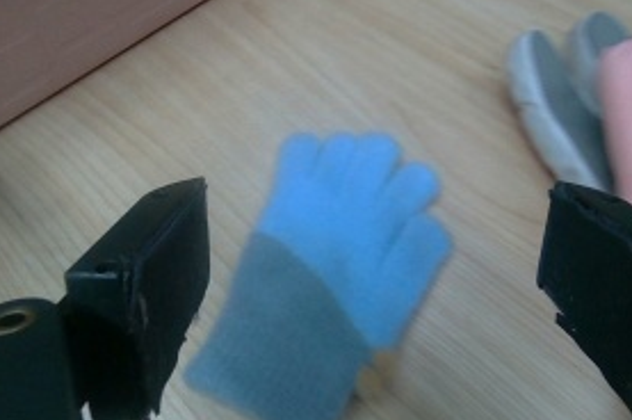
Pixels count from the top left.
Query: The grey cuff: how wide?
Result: 2.1in
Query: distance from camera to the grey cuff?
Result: 7.0in
